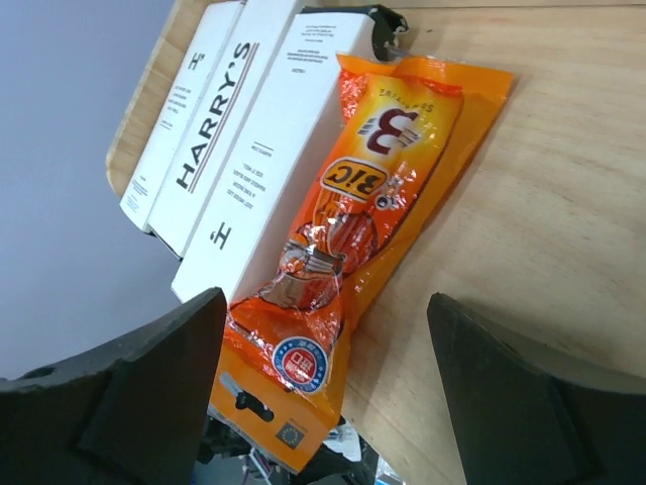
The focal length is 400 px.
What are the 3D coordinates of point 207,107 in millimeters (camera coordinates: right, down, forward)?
(-76, -88, 249)

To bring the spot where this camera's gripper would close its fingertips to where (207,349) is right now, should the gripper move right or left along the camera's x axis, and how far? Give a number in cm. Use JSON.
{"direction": "left", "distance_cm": 3.6}

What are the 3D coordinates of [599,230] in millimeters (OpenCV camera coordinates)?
(87, -5, 125)

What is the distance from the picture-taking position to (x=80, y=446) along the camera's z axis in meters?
0.063

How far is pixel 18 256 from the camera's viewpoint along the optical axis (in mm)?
656

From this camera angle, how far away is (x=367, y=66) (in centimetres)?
16.0

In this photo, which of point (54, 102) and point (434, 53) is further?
point (54, 102)

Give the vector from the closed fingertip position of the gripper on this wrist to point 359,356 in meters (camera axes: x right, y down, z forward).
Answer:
(0.016, 0.028, 0.023)

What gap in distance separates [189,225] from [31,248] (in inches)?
23.87

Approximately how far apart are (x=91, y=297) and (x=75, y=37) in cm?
45.2

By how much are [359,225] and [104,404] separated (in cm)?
10.6

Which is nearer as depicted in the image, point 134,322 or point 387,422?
point 387,422

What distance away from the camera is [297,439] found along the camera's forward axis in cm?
15.9

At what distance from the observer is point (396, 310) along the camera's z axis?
0.166m

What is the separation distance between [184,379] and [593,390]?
0.092 meters

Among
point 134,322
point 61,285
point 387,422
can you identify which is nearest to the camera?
point 387,422

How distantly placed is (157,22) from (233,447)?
2.157ft

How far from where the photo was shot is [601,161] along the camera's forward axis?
12.9 cm

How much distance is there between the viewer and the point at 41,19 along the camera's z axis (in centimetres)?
55.7

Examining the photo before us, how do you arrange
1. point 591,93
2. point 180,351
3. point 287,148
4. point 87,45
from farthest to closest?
point 87,45 → point 287,148 → point 591,93 → point 180,351

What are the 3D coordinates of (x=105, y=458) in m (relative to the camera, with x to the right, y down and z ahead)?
(-0.040, 0.038, 0.070)

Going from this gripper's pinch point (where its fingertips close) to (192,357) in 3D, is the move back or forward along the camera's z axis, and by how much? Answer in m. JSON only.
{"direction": "back", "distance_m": 0.038}

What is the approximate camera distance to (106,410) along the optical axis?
0.070m

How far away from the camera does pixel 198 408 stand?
116 mm

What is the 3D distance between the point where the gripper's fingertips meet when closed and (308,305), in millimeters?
16

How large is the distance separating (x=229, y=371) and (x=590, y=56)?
0.186 metres

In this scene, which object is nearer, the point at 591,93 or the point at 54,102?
the point at 591,93
